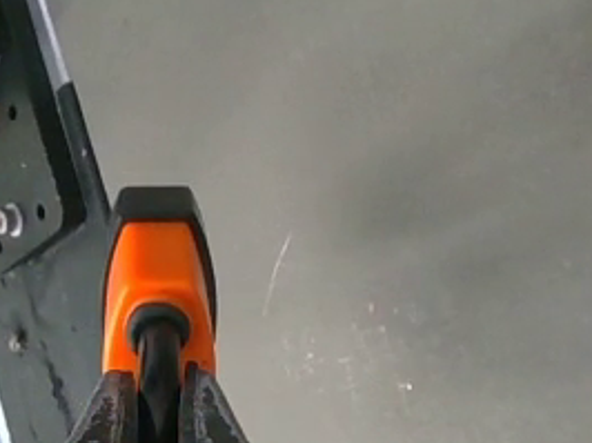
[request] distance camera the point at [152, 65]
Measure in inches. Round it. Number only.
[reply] 11
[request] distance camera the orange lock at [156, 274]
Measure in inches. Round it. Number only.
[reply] 6
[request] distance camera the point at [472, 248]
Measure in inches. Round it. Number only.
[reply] 8
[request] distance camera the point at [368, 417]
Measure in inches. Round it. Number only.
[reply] 9
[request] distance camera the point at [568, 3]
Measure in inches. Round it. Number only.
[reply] 7
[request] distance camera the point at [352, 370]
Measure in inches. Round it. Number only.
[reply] 9
